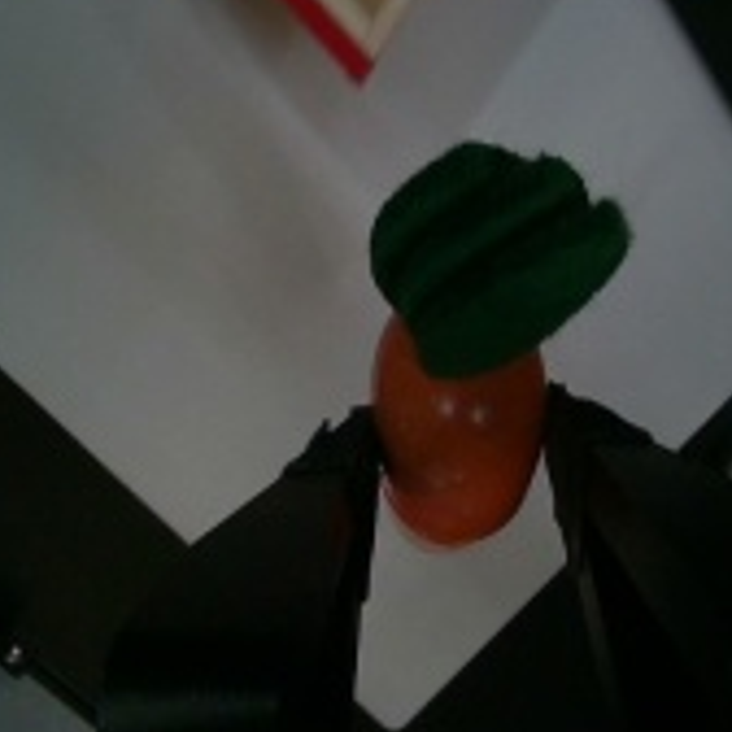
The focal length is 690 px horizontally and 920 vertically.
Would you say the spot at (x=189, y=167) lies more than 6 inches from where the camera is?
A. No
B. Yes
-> B
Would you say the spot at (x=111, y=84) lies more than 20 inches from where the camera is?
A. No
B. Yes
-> A
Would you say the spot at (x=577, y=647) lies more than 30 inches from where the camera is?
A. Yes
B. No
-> B
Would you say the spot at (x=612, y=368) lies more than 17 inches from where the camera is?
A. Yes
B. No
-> B
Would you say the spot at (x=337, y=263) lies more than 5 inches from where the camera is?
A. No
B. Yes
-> B
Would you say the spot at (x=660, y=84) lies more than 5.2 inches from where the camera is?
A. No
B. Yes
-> B
